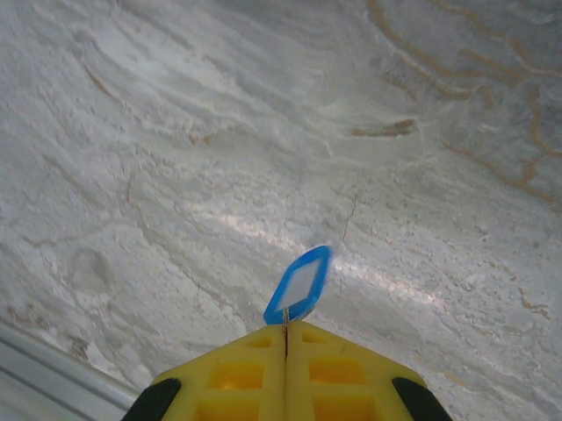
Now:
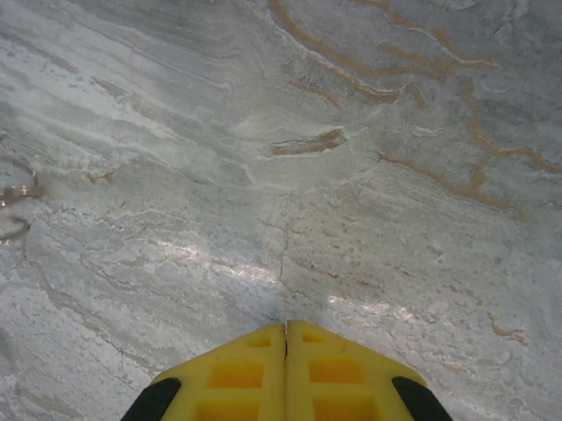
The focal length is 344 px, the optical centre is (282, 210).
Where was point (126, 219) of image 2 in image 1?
[217, 177]
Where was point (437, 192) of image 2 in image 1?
[491, 181]
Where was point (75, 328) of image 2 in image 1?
[162, 262]
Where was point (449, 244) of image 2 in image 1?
[494, 226]
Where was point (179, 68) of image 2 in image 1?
[281, 54]
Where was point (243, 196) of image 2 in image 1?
[321, 168]
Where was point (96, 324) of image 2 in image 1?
[180, 261]
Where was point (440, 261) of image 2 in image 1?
[484, 240]
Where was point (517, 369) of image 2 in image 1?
[537, 338]
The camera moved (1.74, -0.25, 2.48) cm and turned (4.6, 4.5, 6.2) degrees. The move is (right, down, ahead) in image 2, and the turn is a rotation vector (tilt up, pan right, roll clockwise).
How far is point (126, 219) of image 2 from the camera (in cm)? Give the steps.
In image 1: (217, 177)
Lens distortion: small
Without the rotation = (217, 177) rotated by (-4.6, -4.5, -6.2) degrees = (187, 213)
Disparity in x = 187 - 126 = 61 px
Pixels from centre = 187 - 282 = -95 px
Depth = (focal length * move right - pixels from centre * move ahead) / disparity = (344 * 1.74 - (-95) * 2.48) / 61 = (598.56 - (-235.6)) / 61 = 834.16 / 61 = 13.7 cm
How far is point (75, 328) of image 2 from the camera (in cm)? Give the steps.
In image 1: (162, 262)
Lens distortion: small
Without the rotation = (162, 262) rotated by (-4.6, -4.5, -6.2) degrees = (137, 308)
Disparity in x = 137 - 75 = 62 px
Pixels from centre = 137 - 282 = -145 px
Depth = (focal length * move right - pixels from centre * move ahead) / disparity = (344 * 1.74 - (-145) * 2.48) / 62 = (598.56 - (-359.6)) / 62 = 958.16 / 62 = 15.5 cm
